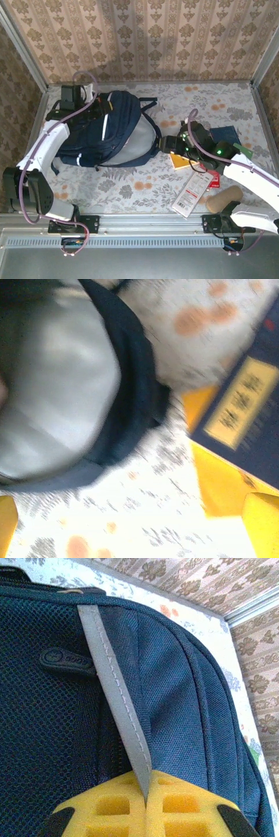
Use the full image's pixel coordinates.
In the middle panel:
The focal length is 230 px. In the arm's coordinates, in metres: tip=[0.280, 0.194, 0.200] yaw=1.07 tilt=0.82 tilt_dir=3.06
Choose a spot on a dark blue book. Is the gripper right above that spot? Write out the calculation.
Dark blue book: pixel (270, 383)
Spot straight below the gripper: (195, 492)
Gap right in the image: about 0.089 m
Gap up in the image: about 0.104 m
Image right, in the arm's axes = (cos(yaw), sin(yaw)) = (cos(1.07), sin(1.07)) = (0.480, 0.877)
Image up, in the arm's axes = (-sin(yaw), cos(yaw)) = (-0.877, 0.480)
Move = gap right * image right + gap up * image up = 0.089 * (0.480, 0.877) + 0.104 * (-0.877, 0.480) = (-0.048, 0.128) m
New position = tip + move = (0.280, 0.194) + (-0.048, 0.128) = (0.232, 0.322) m
Distance to move = sqrt((-0.048)^2 + 0.128^2) = 0.137 m
Lined up (within 0.02 m)? 0.137 >= 0.02, so no
